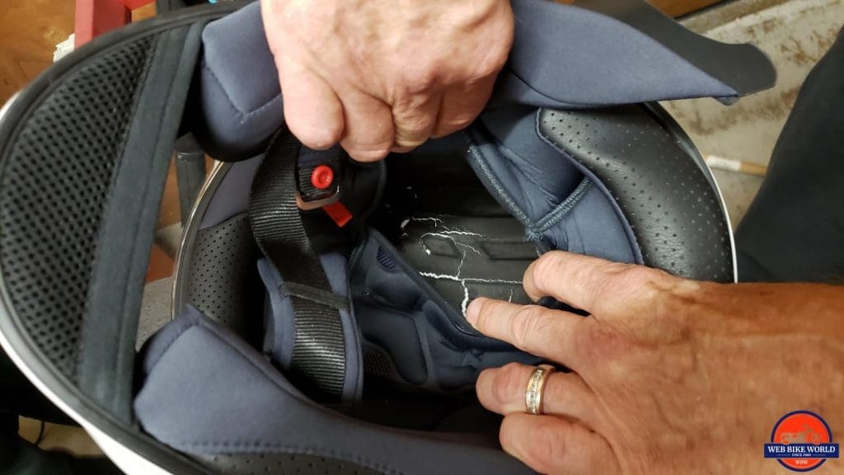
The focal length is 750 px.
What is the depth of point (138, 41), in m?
0.318
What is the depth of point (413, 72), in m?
0.310
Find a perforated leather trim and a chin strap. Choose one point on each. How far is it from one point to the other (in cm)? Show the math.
Perforated leather trim: pixel (649, 187), depth ≈ 35.5 cm
Chin strap: pixel (300, 272), depth ≈ 41.0 cm
Difference across the image ≈ 17.9 cm
Depth difference = 41.0 - 35.5 = 5.5 cm
Distance = √(difference across the image² + depth difference²) = √(17.9² + 5.5²) = 18.7 cm
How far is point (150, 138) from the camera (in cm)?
30.6
